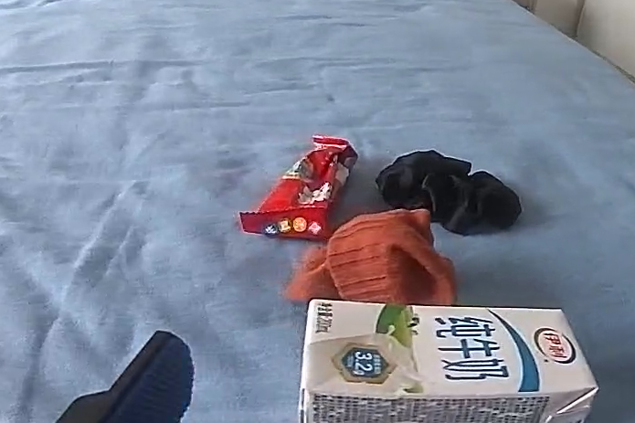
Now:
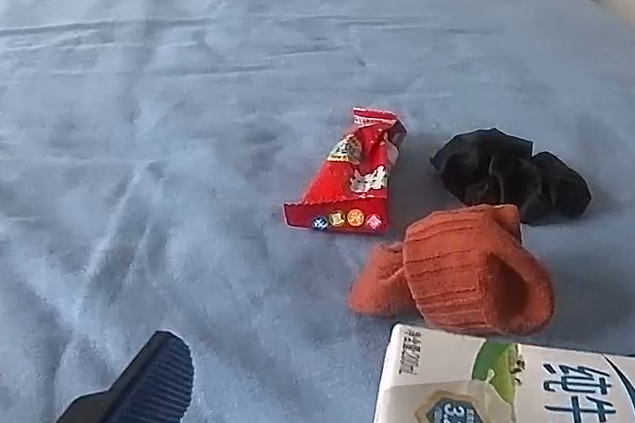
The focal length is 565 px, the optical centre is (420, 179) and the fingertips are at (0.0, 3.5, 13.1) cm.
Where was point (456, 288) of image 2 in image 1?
[369, 276]
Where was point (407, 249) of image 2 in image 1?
[330, 245]
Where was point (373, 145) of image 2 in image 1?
[323, 166]
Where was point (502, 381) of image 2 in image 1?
[401, 333]
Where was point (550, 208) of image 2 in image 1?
[477, 219]
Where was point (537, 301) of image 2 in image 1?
[442, 290]
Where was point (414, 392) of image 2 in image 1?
[329, 345]
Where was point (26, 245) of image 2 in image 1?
[25, 244]
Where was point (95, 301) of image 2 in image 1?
[79, 288]
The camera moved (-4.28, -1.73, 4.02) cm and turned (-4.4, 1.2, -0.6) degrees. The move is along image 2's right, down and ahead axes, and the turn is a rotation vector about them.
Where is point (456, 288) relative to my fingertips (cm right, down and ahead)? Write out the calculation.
In image 1: (369, 276)
Lens distortion: small
Corrected for the turn = (369, 276) rotated by (4.4, -1.2, 0.6) degrees = (357, 231)
Parallax in x = 357 - 456 = -99 px
Pixels from centre = 357 - 420 = -63 px
Depth = (focal length * move right - pixels from centre * move ahead) / parallax = (565 * (-4.28) - (-63) * 4.02) / (-99) = (-2418.2 - (-253.26)) / (-99) = -2164.94 / (-99) = 21.9 cm
Right of the camera = (x - centre x) * depth / focal length = (456 - 420) * 21.9 / 565 = 1.4 cm
Down from the camera = (y - centre y) * depth / focal length = (288 - 179) * 21.9 / 565 = 4.2 cm
From the fingertips = (right, down, depth) - fingertips = (1.4, 4.2, 21.9) - (0.0, 3.5, 13.1) = (1.4, 0.7, 8.8) cm
If I closed now, would that point be between the fingertips? no
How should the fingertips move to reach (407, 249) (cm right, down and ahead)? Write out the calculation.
In image 1: (330, 245)
Lens distortion: small
Corrected for the turn = (330, 245) rotated by (4.4, -1.2, 0.6) degrees = (318, 200)
Parallax in x = 318 - 407 = -89 px
Pixels from centre = 318 - 420 = -102 px
Depth = (focal length * move right - pixels from centre * move ahead) / parallax = (565 * (-4.28) - (-102) * 4.02) / (-89) = (-2418.2 - (-410.04)) / (-89) = -2008.16 / (-89) = 22.6 cm
Right of the camera = (x - centre x) * depth / focal length = (407 - 420) * 22.6 / 565 = -0.5 cm
Down from the camera = (y - centre y) * depth / focal length = (249 - 179) * 22.6 / 565 = 2.8 cm
From the fingertips = (right, down, depth) - fingertips = (-0.5, 2.8, 22.6) - (0.0, 3.5, 13.1) = (-0.5, -0.7, 9.5) cm
If I closed now, would that point be between the fingertips? no
